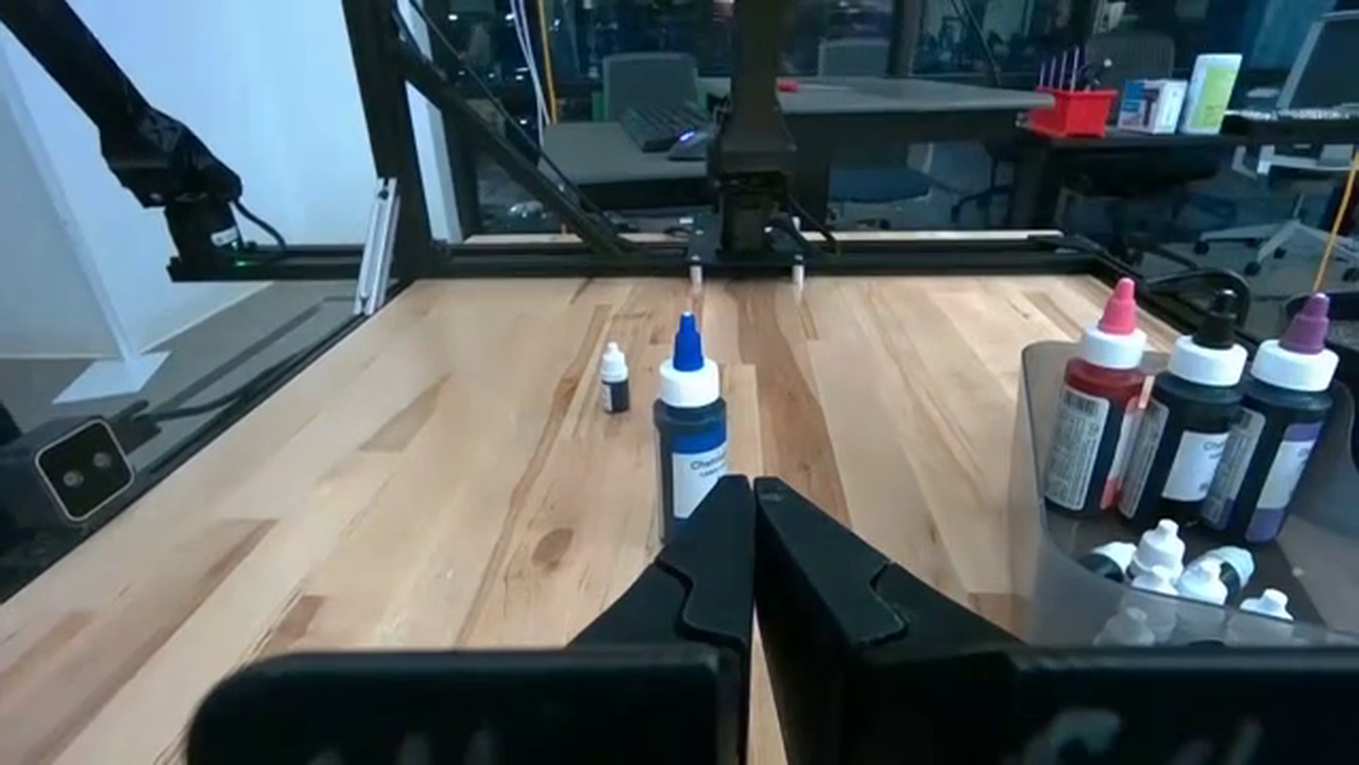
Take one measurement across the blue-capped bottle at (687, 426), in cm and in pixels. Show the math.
True size ≈ 3.1 cm
Edge pixels: (657, 427), (725, 425)
Size in pixels = √((725 - 657)² + (427 - 425)²) = 68 px
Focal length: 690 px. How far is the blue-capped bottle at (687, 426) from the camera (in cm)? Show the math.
Distance = focal length × true size / size in pixels = 690 × 3.1 / 68 = 31.5 cm
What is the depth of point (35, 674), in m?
0.284
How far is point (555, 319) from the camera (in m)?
0.641
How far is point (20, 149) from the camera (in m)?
2.327
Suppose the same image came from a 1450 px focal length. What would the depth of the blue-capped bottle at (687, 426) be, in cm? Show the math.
Distance = focal length × true size / size in pixels = 1450 × 3.1 / 68 = 66.1 cm
